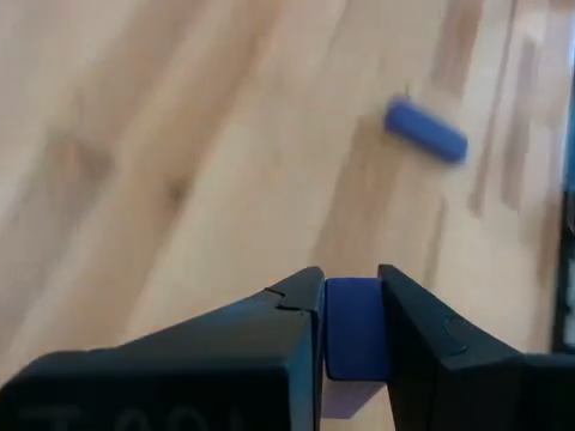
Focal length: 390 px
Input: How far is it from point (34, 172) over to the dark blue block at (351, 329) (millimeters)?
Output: ~204 millimeters
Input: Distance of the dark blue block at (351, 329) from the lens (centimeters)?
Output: ~8.6 centimeters
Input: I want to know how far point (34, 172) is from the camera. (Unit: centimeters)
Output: ~21.6 centimeters
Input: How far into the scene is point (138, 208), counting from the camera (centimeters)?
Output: ~23.0 centimeters
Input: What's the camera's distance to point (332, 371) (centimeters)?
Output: ~8.1 centimeters
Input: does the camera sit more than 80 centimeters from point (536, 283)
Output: No
